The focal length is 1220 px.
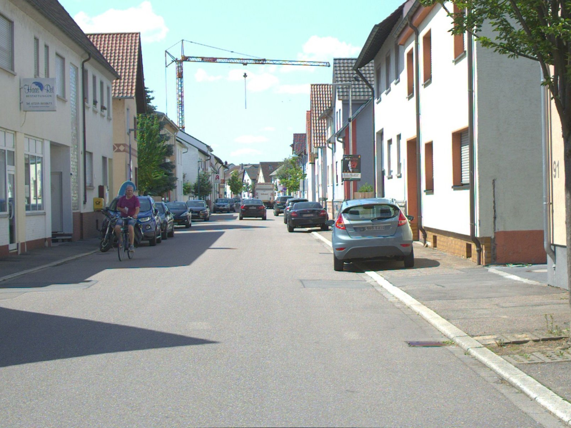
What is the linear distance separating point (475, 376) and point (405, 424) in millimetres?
2449

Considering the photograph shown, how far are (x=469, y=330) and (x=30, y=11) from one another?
22898mm

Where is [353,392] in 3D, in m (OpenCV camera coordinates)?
(0.54, 1.41, 9.77)

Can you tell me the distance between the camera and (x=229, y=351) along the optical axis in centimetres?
1228

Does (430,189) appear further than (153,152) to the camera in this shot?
No

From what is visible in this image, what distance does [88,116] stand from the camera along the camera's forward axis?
44.6 metres

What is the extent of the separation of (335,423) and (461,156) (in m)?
20.0

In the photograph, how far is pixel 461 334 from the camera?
13559mm

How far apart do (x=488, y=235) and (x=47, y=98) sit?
14625 millimetres

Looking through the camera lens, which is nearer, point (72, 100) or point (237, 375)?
point (237, 375)

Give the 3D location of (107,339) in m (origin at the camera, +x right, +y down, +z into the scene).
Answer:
(-1.90, 1.34, 13.12)

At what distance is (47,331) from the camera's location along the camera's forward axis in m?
14.1

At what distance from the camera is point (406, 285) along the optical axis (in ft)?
68.5

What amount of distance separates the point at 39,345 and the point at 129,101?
47.8 metres

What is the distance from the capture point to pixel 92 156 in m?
44.9

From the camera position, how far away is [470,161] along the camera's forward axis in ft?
90.7

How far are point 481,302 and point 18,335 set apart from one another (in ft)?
22.3

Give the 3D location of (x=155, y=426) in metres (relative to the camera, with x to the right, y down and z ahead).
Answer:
(-0.87, 1.42, 8.19)

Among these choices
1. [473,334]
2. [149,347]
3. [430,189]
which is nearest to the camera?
[149,347]

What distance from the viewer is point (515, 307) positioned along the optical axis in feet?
54.2

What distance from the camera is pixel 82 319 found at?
15.4m

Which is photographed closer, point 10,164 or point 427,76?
point 10,164

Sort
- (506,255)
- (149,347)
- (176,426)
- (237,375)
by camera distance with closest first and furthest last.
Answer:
1. (176,426)
2. (237,375)
3. (149,347)
4. (506,255)
